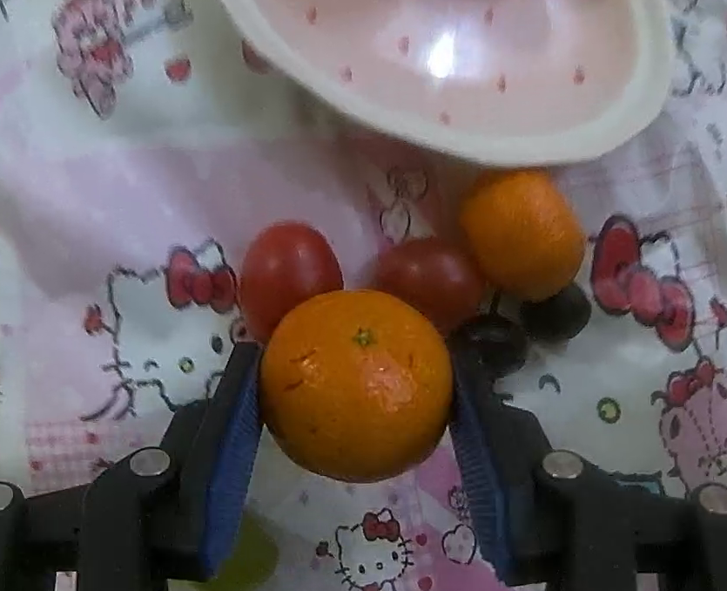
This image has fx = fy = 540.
how much farther is the point at [559, 56] compared to the point at [409, 495]
In centimeters, please. Answer: 3.4 cm
what depth is the point at [503, 75] at
In centimeters, please. Answer: 19.1 cm
i need the depth for the point at [601, 326]
In centimeters, please. Answer: 18.6 cm
